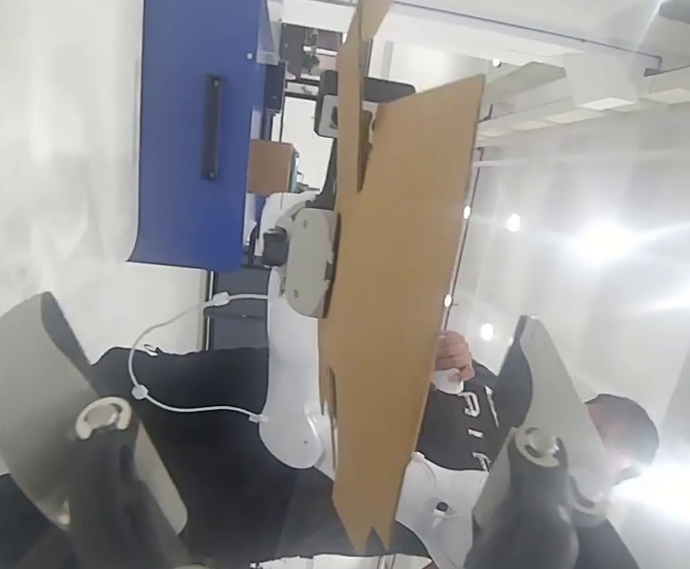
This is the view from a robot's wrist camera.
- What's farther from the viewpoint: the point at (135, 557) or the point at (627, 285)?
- the point at (627, 285)
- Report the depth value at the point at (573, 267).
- 6.590 metres
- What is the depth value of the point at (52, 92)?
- 0.389 metres
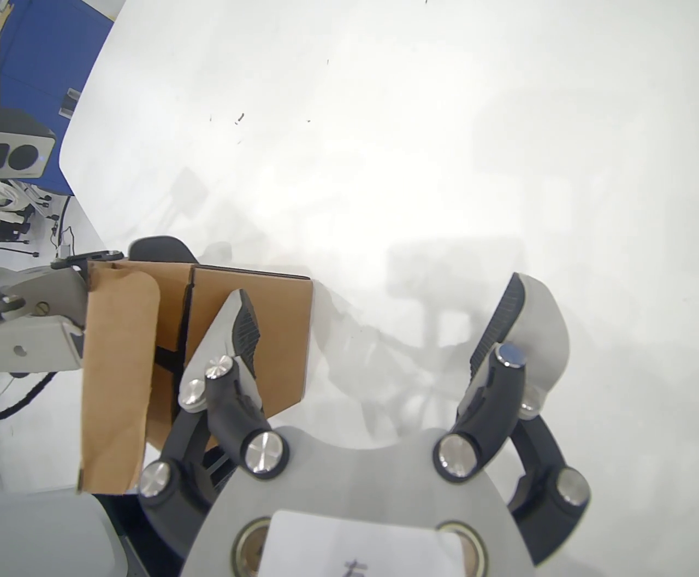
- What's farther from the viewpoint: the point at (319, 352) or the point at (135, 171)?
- the point at (135, 171)
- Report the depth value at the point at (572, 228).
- 0.124 metres
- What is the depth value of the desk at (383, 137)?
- 0.168 metres
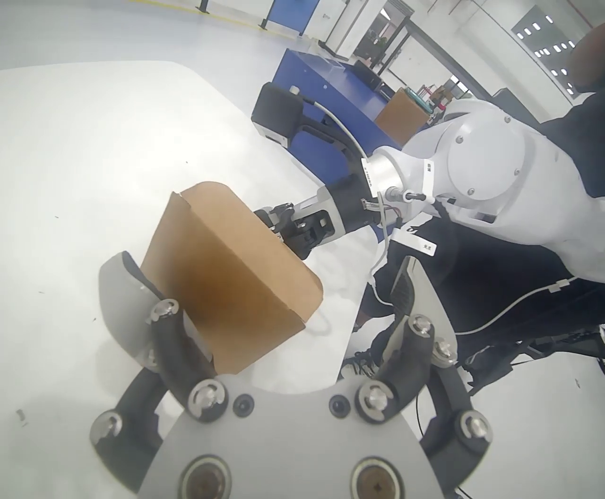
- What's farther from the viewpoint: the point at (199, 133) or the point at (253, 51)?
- the point at (253, 51)
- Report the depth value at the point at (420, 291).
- 0.100 metres
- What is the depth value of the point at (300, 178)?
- 0.465 metres
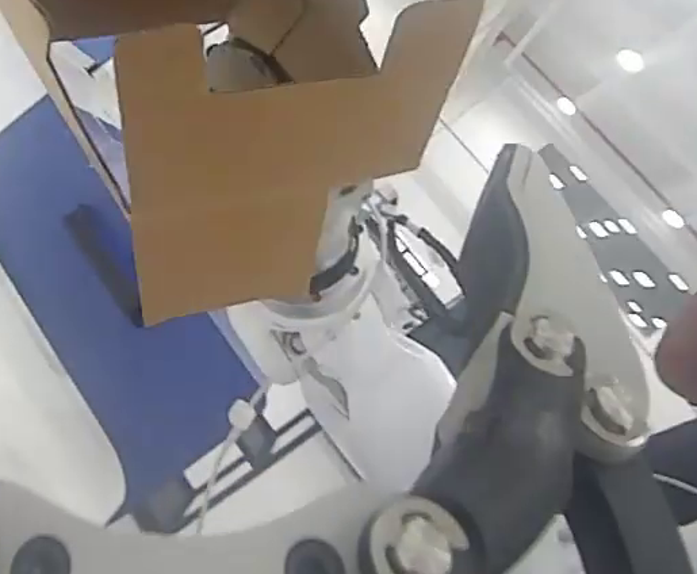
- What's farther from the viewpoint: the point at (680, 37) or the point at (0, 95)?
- the point at (680, 37)
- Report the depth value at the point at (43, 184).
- 0.645 metres
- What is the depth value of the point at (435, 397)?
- 0.448 metres
